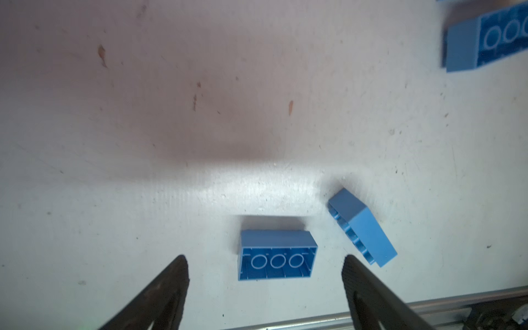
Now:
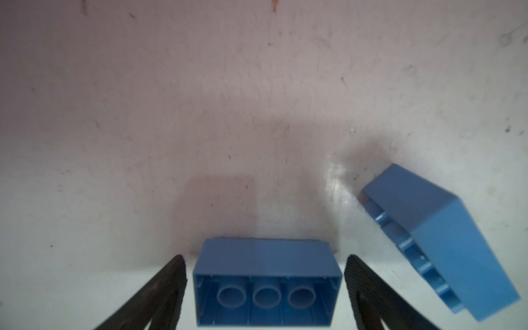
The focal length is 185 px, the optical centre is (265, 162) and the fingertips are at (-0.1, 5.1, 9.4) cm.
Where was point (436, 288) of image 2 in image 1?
[361, 251]
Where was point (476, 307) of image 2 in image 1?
[379, 260]
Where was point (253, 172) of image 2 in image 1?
[270, 192]
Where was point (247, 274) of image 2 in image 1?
[269, 247]
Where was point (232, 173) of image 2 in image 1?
[259, 192]
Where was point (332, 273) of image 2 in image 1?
[312, 245]
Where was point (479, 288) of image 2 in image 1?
[379, 250]
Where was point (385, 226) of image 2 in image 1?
[338, 220]
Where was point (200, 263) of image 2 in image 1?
[243, 242]
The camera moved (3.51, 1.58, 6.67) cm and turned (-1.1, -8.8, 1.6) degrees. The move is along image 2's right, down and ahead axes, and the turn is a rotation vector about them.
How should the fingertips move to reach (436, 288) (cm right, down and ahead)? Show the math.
Match in image 1: (361, 251)
Lens distortion: small
Corrected for the turn = (361, 251) rotated by (1.1, 8.8, -1.6) degrees = (402, 252)
Shift in y = 252 - 288 = -36 px
Pixels from centre = 252 - 162 = 90 px
Depth = (focal length * move down - pixels from centre * move ahead) / shift = (185 * 1.58 - 90 * 6.67) / (-36) = (292.3 - 600.3) / (-36) = -308 / (-36) = 8.6 cm
Right of the camera ~ 7.9 cm
Down from the camera ~ 5.5 cm
From the fingertips = (right, down, depth) - fingertips = (7.9, 5.5, 8.6) - (-0.1, 5.1, 9.4) = (8.0, 0.4, -0.8) cm
Is that point where the fingertips would close? no
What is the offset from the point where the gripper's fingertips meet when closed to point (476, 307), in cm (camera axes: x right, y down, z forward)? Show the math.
Match in image 1: (379, 260)
Lens distortion: small
Corrected for the turn = (379, 260) rotated by (1.1, 8.8, -1.6) degrees = (424, 263)
Shift in x = 424 - 476 = -52 px
Pixels from centre = 424 - 265 = 159 px
Depth = (focal length * move right - pixels from centre * move ahead) / shift = (185 * 3.51 - 159 * 6.67) / (-52) = (649.35 - 1060.53) / (-52) = -411.18 / (-52) = 7.9 cm
Right of the camera ~ 9.0 cm
Down from the camera ~ 5.8 cm
From the fingertips = (right, down, depth) - fingertips = (9.0, 5.8, 7.9) - (-0.1, 5.1, 9.4) = (9.1, 0.7, -1.5) cm
Is that point where the fingertips would close? no
